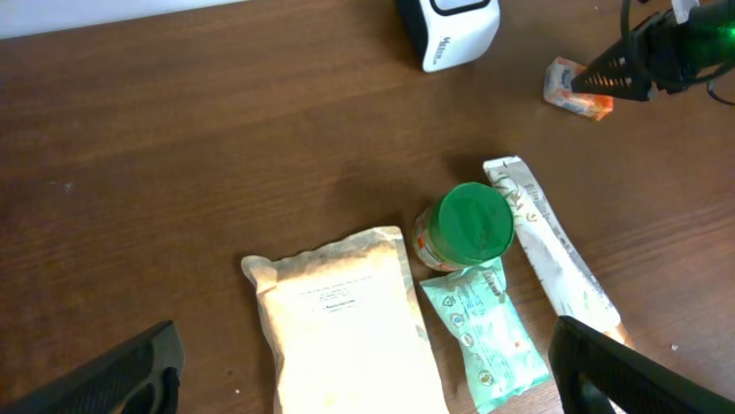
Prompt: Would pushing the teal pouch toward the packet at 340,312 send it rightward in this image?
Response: no

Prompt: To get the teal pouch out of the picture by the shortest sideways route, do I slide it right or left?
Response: right

